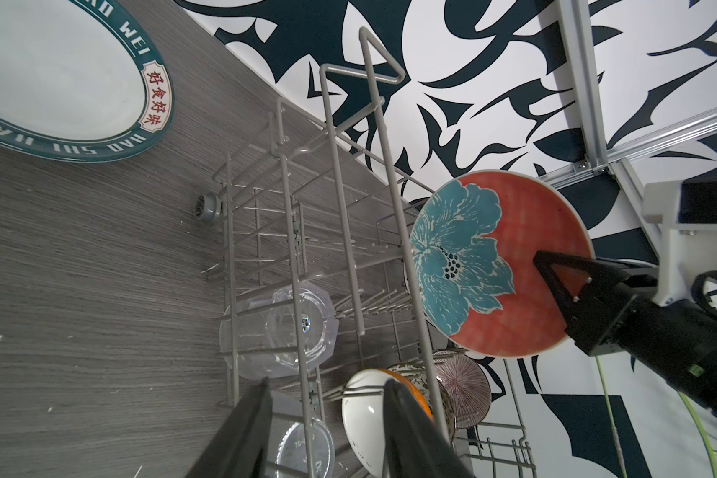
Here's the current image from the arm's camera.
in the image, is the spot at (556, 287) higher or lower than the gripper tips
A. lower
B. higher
B
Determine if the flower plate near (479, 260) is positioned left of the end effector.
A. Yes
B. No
B
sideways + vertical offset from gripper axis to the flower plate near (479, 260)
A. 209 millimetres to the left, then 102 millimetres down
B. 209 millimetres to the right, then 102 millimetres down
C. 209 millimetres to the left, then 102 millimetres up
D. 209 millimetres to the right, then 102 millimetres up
B
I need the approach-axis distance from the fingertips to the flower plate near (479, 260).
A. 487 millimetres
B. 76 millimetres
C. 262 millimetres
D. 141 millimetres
C
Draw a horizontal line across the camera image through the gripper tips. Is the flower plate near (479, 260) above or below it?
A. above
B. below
A
